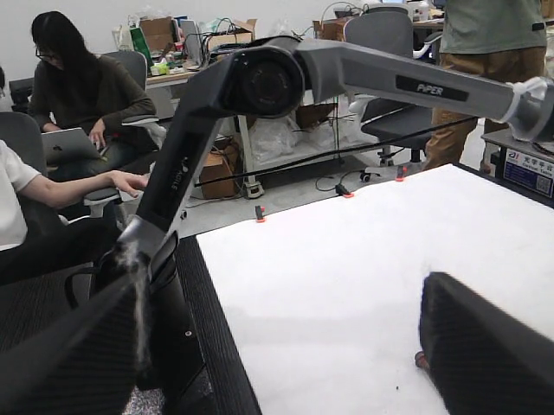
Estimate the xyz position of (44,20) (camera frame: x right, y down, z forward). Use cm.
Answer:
(-107.2, -77.1, 197.1)

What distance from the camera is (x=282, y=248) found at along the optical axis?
0.780 m

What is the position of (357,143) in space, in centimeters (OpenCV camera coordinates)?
(57.3, -34.6, 318.7)

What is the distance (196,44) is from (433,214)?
2725 millimetres

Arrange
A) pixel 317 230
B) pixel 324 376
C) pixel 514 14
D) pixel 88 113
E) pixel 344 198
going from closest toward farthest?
pixel 324 376, pixel 317 230, pixel 344 198, pixel 514 14, pixel 88 113

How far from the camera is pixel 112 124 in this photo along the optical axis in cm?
221.7

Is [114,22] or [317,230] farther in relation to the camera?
[114,22]

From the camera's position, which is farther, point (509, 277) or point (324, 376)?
point (509, 277)

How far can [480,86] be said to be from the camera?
0.414m

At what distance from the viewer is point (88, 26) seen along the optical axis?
3.188 meters

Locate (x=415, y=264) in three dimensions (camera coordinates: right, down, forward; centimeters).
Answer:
(21.6, 12.0, 69.1)

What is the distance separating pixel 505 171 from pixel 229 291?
27.57 inches

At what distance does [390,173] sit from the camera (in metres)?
2.917

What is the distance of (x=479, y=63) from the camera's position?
65.37 inches

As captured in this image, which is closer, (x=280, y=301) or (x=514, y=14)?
(x=280, y=301)

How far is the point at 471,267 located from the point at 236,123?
2381 millimetres

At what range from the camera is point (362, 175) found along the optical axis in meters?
2.945

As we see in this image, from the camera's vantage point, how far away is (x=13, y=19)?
302.6 cm

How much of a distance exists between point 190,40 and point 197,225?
1.493 meters

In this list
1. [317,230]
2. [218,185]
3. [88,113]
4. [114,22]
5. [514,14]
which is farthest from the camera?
[114,22]

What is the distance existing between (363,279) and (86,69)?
78.32 inches

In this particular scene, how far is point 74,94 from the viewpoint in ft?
7.184

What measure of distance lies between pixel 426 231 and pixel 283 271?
0.273m
